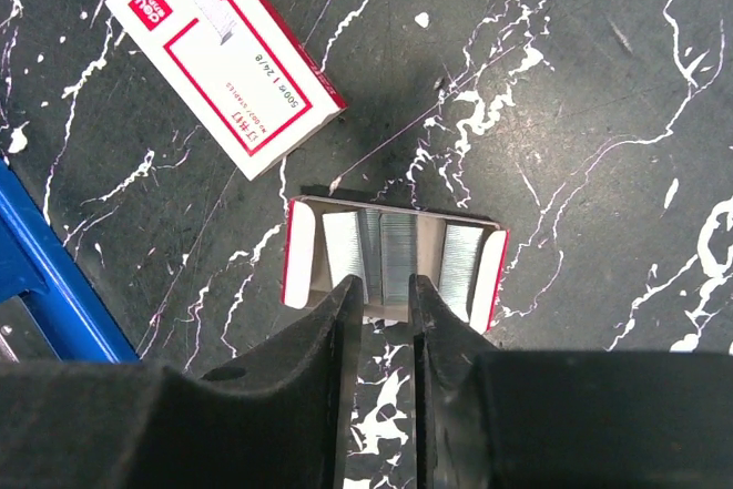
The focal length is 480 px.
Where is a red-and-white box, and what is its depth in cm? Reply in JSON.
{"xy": [200, 18], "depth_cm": 14.5}
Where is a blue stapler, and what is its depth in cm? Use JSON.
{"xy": [13, 288], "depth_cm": 15.9}
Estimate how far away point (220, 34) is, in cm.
14.6
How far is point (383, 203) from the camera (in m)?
0.169
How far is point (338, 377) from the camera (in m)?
0.111
